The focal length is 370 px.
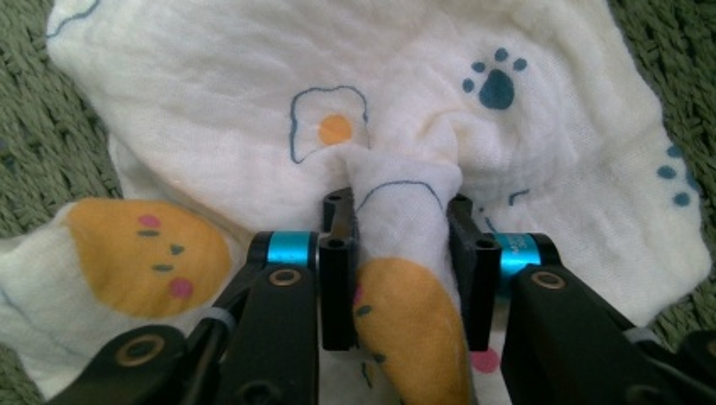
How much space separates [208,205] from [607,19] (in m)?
0.111

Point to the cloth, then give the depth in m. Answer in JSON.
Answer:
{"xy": [254, 102], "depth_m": 0.097}

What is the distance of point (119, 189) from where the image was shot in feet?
0.328

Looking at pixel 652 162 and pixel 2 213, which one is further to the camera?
pixel 2 213

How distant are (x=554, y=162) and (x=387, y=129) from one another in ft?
0.145

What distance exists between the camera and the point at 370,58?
97 millimetres

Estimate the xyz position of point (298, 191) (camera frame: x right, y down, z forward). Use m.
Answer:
(-0.016, -0.003, 0.098)

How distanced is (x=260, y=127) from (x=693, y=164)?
120mm

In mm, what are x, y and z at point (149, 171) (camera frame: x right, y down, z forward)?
(-54, -8, 93)

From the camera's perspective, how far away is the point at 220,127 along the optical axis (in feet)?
0.316

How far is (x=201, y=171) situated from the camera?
94mm

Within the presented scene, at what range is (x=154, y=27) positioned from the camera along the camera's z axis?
0.089 meters

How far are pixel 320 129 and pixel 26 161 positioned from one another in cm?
9.5

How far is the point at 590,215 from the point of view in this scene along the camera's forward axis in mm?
96

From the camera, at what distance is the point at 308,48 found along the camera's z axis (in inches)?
3.72

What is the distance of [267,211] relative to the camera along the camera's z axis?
0.315 ft

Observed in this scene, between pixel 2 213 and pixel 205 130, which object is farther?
pixel 2 213

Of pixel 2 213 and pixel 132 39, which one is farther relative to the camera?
pixel 2 213
